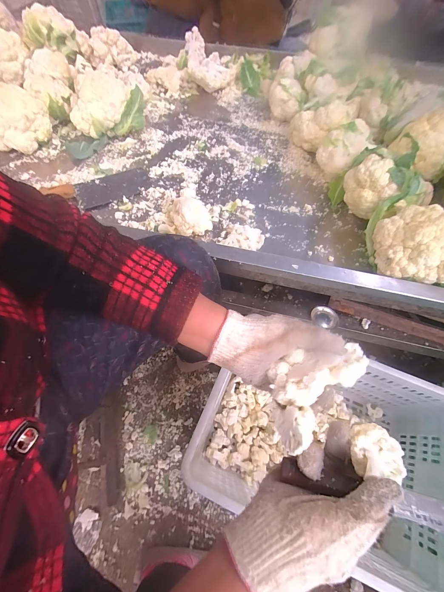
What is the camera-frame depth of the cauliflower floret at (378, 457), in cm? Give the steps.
Opposite edges: (373, 422), (373, 477)
Real span across the line of sight ≈ 5.3 cm
Span in pixels = 477 - 422 = 55 px
Focal length ≈ 250 px
Depth = focal length * real span / span in pixels = 250 * 5.3 / 55 = 24.1 cm
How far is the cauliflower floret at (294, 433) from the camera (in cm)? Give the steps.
Opposite edges: (294, 405), (294, 456)
Real span across the line of sight ≈ 5.2 cm
Span in pixels = 456 - 405 = 51 px
Depth = focal length * real span / span in pixels = 250 * 5.2 / 51 = 25.5 cm
